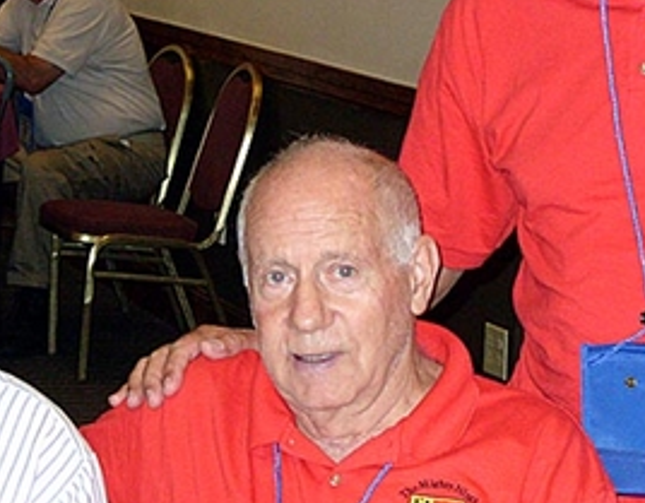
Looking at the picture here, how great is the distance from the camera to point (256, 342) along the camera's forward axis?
2.09 m

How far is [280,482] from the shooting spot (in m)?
2.01

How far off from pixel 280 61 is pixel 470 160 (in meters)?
3.92

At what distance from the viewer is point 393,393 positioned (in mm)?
1994

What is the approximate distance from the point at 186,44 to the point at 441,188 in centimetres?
495

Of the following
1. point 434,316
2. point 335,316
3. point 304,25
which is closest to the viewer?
point 335,316

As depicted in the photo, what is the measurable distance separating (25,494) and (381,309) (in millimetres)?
414

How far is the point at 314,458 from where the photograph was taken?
199cm

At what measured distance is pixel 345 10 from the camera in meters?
5.76

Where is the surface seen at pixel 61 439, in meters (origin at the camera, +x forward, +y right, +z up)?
(1.82, -0.25, -0.18)

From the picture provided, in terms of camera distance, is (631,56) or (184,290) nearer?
(631,56)

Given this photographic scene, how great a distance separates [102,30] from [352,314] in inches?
193

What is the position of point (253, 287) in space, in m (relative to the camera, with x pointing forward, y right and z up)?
(1.98, -0.07, -0.04)

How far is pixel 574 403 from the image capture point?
2.13m

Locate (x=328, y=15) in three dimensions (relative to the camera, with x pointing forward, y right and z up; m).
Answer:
(5.90, 0.02, 0.73)

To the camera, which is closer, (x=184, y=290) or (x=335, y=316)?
(x=335, y=316)

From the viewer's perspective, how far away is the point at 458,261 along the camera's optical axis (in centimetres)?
236

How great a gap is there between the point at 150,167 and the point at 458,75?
4.45 m

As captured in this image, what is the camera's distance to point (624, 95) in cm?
208

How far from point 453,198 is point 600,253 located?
28 centimetres

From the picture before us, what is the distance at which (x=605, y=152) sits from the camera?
6.84 feet

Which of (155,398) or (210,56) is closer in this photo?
(155,398)

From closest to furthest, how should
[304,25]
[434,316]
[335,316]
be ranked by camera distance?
[335,316] → [434,316] → [304,25]
